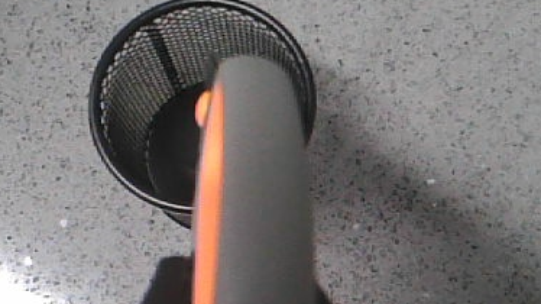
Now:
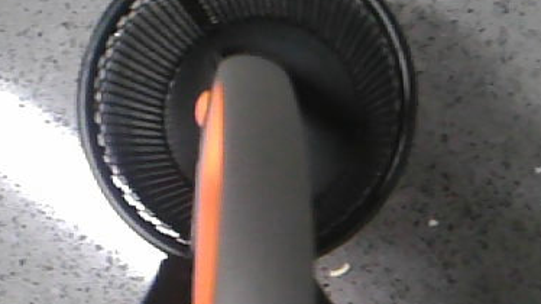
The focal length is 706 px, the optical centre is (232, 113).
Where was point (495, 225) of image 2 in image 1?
[401, 224]
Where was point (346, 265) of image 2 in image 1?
hidden
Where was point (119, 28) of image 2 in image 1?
[115, 60]
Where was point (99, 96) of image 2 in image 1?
[102, 105]
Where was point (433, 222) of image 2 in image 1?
[355, 225]
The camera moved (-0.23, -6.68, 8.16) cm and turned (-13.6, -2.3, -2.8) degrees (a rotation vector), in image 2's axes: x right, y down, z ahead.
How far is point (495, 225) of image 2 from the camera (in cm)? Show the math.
Match in image 1: (401, 224)
Lens distortion: small
Corrected for the turn = (401, 224) rotated by (13.6, 2.3, 2.8) degrees = (428, 65)
Shift in y = 65 - 225 = -160 px
Pixels from centre = 65 - 113 = -48 px
Depth = (focal length · move down - pixels from centre · move ahead) / shift = (706 · (-6.68) - (-48) · 8.16) / (-160) = (-4716.08 - (-391.68)) / (-160) = -4324.4 / (-160) = 27.0 cm
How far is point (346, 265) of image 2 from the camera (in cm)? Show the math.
Match in image 1: hidden, so can't triangulate
Depth by eye ≈ 27.4 cm
